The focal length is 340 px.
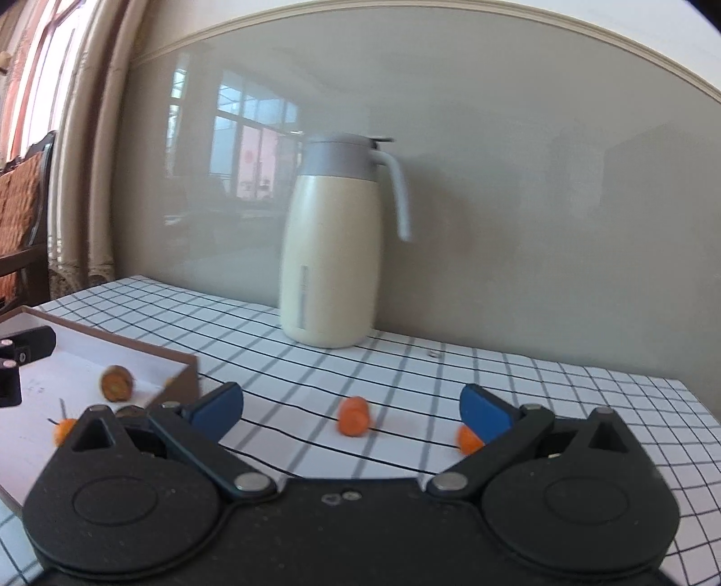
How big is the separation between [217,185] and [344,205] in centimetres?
32.0

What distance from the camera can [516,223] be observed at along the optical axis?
443 millimetres

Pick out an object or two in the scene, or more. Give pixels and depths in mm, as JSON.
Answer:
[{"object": "orange fruit", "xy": [355, 415], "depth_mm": 280}]

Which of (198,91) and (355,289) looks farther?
(198,91)

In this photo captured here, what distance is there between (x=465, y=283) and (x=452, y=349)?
100mm

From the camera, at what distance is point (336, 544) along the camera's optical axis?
0.140ft

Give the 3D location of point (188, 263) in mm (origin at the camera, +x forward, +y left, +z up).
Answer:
(631, 341, 93)

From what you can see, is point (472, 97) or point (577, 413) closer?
point (577, 413)

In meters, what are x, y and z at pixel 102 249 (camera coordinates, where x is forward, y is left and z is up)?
(0.632, 0.603, 0.140)

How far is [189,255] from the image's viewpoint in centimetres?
62.5

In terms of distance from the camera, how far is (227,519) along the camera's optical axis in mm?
46

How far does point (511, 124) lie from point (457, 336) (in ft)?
1.118

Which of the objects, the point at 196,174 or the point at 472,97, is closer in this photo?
the point at 472,97

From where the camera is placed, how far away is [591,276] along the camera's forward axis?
42.3cm

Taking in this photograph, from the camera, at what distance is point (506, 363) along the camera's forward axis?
1.462ft

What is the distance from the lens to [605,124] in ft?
1.152

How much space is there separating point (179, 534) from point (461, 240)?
493 mm

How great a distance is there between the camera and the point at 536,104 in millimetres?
382
